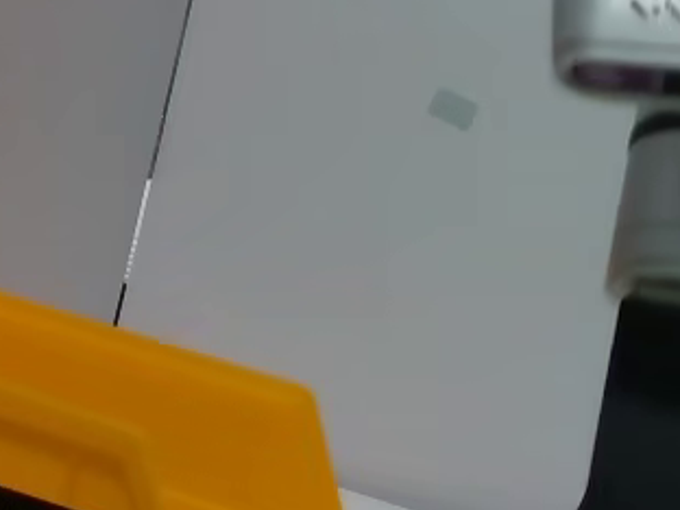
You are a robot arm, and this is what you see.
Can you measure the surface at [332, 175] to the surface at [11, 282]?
Just about 0.214 m.

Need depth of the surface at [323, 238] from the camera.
It's 0.872 m away.

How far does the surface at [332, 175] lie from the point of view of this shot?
Estimated at 0.869 m.

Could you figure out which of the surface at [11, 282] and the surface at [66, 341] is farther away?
I think the surface at [11, 282].

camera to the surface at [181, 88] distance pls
The depth is 0.886 m.

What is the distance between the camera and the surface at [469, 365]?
Maybe 0.853 m.

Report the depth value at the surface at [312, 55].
0.866 m.

